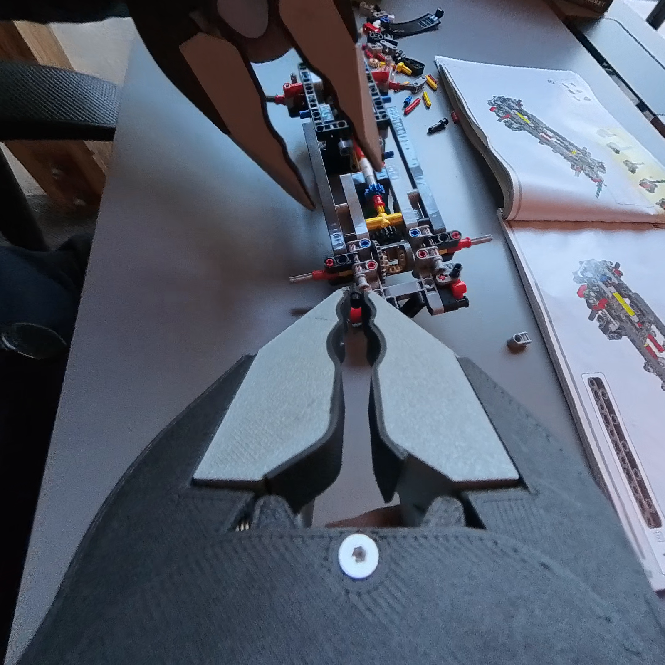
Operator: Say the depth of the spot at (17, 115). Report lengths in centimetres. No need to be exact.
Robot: 30 centimetres
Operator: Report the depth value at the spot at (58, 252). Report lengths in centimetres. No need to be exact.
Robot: 38 centimetres
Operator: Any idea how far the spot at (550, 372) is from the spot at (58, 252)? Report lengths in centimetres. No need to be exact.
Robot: 48 centimetres
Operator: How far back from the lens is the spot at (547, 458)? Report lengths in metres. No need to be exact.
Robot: 0.07 metres
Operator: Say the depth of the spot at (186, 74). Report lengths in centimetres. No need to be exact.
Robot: 17 centimetres
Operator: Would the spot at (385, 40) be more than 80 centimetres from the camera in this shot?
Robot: no
